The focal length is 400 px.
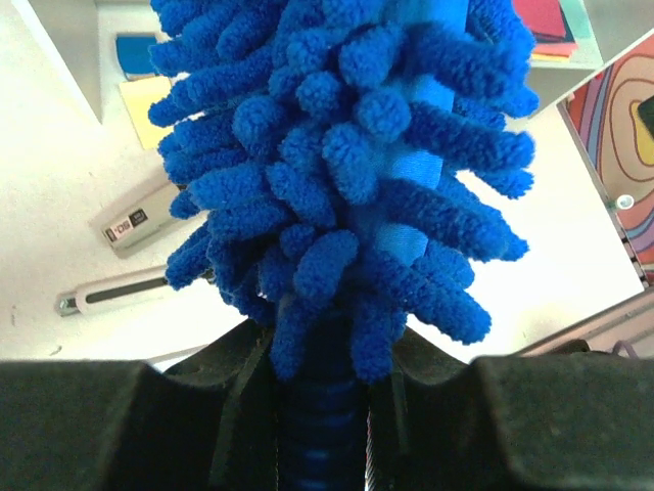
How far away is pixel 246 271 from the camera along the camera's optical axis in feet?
0.318

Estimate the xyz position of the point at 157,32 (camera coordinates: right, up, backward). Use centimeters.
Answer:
(-19.9, 25.0, -46.7)

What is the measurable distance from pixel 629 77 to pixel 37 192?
756 mm

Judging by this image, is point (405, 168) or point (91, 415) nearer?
point (91, 415)

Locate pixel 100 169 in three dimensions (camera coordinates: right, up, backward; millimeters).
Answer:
(-237, 79, -416)

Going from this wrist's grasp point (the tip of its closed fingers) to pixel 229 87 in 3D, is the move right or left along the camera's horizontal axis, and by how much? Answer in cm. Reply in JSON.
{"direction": "left", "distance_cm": 2.1}

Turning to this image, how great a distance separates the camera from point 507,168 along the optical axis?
0.228ft

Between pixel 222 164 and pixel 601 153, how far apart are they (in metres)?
0.713

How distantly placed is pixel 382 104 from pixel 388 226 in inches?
0.94

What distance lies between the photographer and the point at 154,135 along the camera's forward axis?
43.3 centimetres

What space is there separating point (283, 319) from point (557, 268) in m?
0.538

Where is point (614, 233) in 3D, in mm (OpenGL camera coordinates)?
(408, 16, -565)

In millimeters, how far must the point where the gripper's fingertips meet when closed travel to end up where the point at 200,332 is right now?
291

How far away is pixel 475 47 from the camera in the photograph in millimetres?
70

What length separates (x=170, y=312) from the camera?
1.313 ft

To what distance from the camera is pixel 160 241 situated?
0.414m

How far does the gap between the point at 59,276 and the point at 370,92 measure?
1.355ft

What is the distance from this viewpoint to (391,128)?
0.073 metres

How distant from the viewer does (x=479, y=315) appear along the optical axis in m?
0.077

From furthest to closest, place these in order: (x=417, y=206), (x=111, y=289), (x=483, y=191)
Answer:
(x=483, y=191), (x=111, y=289), (x=417, y=206)

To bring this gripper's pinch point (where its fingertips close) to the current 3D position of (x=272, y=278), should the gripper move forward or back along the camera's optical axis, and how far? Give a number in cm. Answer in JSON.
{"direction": "back", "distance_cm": 6.0}

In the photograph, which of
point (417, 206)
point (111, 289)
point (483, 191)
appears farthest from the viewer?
point (483, 191)

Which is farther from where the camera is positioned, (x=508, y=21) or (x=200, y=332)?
(x=200, y=332)

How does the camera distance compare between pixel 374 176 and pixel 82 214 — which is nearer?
pixel 374 176

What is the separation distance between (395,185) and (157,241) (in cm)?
38.3

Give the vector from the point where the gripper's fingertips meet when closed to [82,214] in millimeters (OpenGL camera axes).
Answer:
(-246, 49, -253)

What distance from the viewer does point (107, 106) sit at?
433 millimetres
